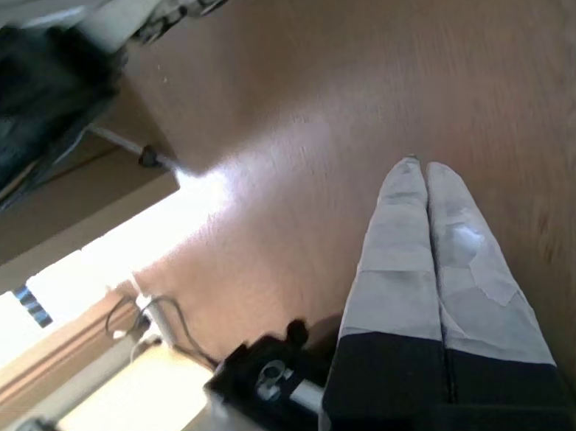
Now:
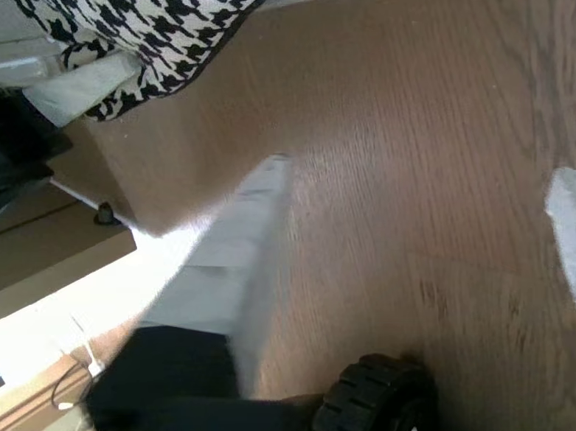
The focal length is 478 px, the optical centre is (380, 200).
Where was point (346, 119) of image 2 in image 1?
[386, 57]
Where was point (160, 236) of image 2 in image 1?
[203, 176]
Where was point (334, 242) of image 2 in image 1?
[374, 172]
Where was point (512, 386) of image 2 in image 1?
[539, 294]
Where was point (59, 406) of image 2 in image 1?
[113, 334]
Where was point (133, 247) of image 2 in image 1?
[176, 186]
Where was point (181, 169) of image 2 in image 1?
[223, 109]
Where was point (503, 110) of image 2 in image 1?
[538, 43]
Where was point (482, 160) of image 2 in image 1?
[517, 91]
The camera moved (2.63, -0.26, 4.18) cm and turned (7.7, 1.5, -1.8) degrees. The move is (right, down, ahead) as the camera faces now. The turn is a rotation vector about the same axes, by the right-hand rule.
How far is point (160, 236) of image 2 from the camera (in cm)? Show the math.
In image 1: (203, 176)
Lens distortion: small
Corrected for the turn = (203, 176) rotated by (-7.7, -1.5, 1.8) degrees = (188, 235)
Parallax in x = 188 - 160 = 28 px
Pixels from centre = 188 - 380 = -192 px
Depth = (focal length * move right - pixels from centre * move ahead) / parallax = (478 * 2.63 - (-192) * 4.18) / 28 = (1257.14 - (-802.56)) / 28 = 2059.7 / 28 = 73.6 cm
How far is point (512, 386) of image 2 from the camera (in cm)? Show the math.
In image 1: (539, 294)
Lens distortion: small
Corrected for the turn = (539, 294) rotated by (-7.7, -1.5, 1.8) degrees = (527, 367)
Parallax in y = 367 - 386 = -19 px
Pixels from centre = 367 - 200 = 167 px
Depth = (focal length * move down - pixels from centre * move ahead) / parallax = (478 * (-0.26) - 167 * 4.18) / (-19) = (-124.28 - 698.06) / (-19) = -822.34 / (-19) = 43.3 cm
